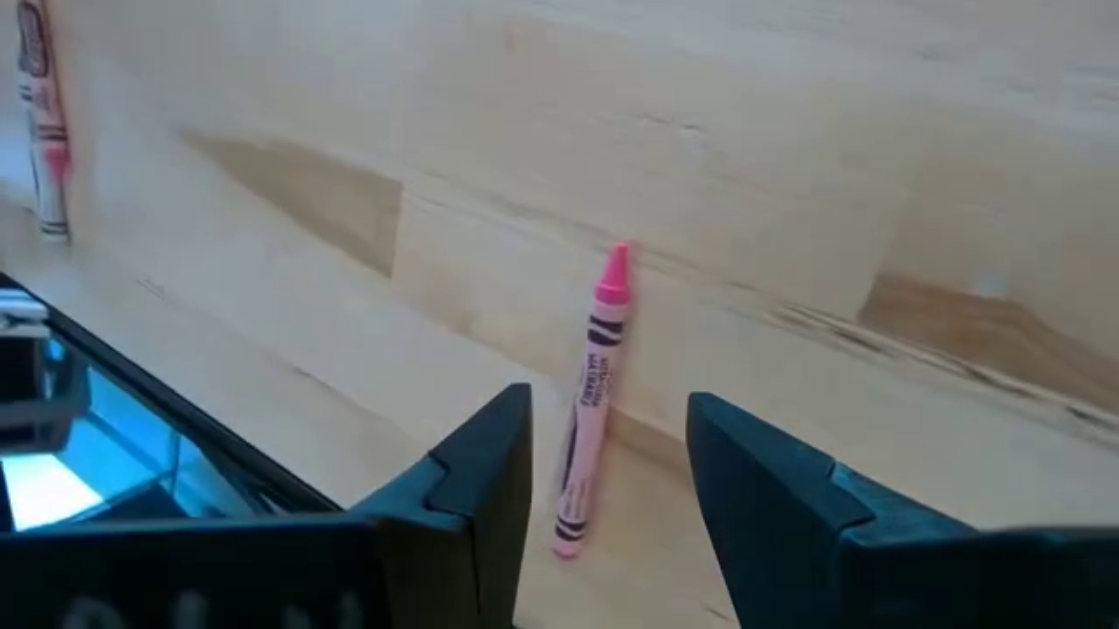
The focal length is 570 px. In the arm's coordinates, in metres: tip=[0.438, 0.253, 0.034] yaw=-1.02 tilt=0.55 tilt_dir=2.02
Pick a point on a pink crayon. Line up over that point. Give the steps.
Pink crayon: at (595, 400)
Where the gripper would land: (691, 354)
Error right in the picture ≈ -0.025 m
Error up in the picture ≈ -0.018 m
Picture right, in the arm's axes = (cos(yaw), sin(yaw)) = (cos(-1.02), sin(-1.02)) = (0.523, -0.852)
Picture up, in the arm's axes = (-sin(yaw), cos(yaw)) = (0.852, 0.523)
Move = error right * picture right + error up * picture up = -0.025 * (0.523, -0.852) + (-0.018) * (0.852, 0.523) = (-0.028, 0.012) m
New position = tip + move = (0.438, 0.253) + (-0.028, 0.012) = (0.410, 0.265) m
Length of the move = sqrt((-0.028)^2 + 0.012^2) = 0.030 m
Already lined up (within 0.02 m)? 0.030 >= 0.02, so no
